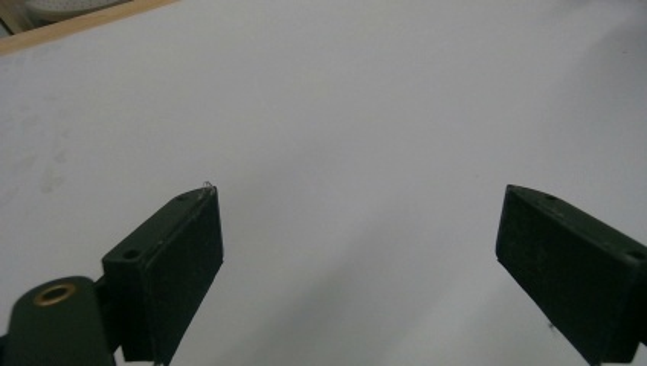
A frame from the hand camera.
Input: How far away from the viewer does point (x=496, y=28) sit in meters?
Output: Somewhere near 0.293 m.
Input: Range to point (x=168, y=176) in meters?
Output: Looks like 0.197 m.
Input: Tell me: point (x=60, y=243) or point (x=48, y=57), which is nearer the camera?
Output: Point (x=60, y=243) is the nearer one.
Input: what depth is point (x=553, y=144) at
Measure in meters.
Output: Close to 0.205 m.
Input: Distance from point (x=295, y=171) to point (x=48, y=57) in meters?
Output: Estimated: 0.255 m.
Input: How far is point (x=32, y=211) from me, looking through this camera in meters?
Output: Approximately 0.184 m.
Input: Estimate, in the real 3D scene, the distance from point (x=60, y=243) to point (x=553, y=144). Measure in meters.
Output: Best guess: 0.288 m.
